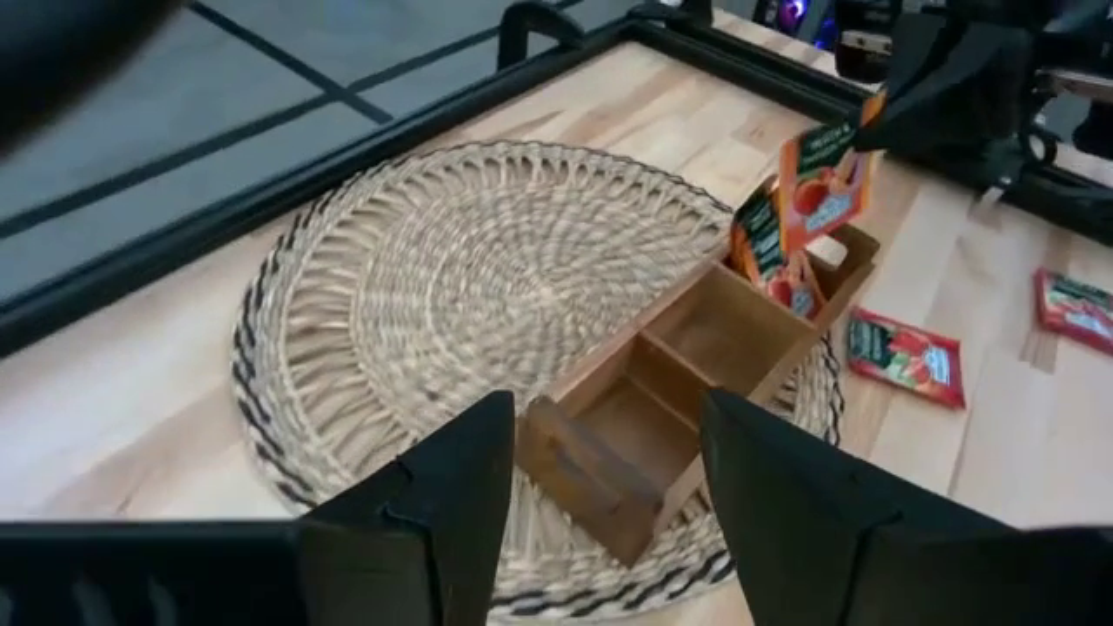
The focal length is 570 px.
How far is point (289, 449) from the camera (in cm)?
28.0
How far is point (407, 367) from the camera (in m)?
0.321
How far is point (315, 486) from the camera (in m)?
0.270
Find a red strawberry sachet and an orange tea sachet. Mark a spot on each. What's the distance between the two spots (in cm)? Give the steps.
Red strawberry sachet: at (901, 355), depth ≈ 37.7 cm
Orange tea sachet: at (825, 171), depth ≈ 30.5 cm
Difference in the image plane ≈ 13.6 cm
Depth difference = 37.7 - 30.5 = 7.2 cm
Straight-line distance = √(difference in the image plane² + depth difference²) = √(13.6² + 7.2²) = 15.4 cm
